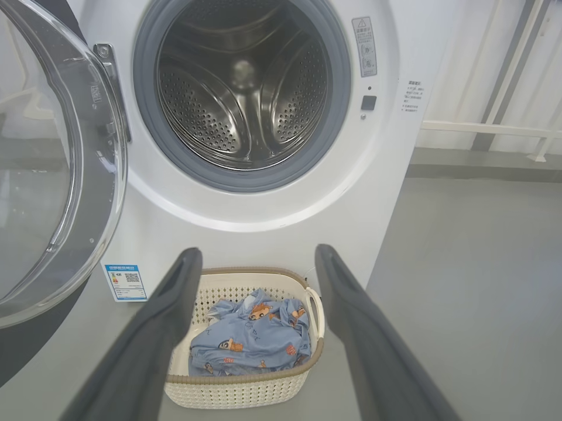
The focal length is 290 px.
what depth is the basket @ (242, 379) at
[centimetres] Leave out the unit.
38.7
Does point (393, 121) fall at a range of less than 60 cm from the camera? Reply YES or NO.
YES
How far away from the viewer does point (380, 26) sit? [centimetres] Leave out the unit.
40.2
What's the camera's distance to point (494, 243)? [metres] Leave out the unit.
0.942
